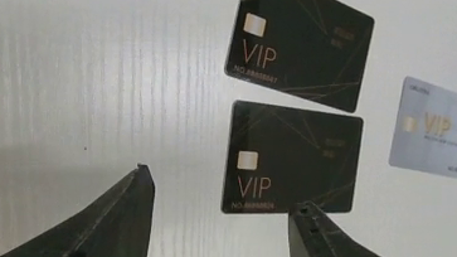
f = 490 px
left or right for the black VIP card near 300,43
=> right
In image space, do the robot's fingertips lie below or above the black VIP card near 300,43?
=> below
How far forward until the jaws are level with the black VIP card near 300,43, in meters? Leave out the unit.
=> 0.114
